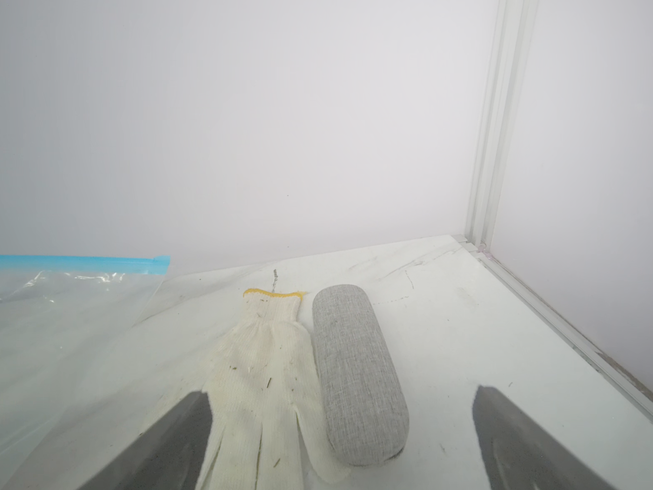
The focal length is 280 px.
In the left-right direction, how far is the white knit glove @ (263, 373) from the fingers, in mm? left 63 millimetres
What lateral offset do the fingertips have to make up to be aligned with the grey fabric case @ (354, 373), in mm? right 14 millimetres
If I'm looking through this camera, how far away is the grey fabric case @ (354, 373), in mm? 209 millimetres
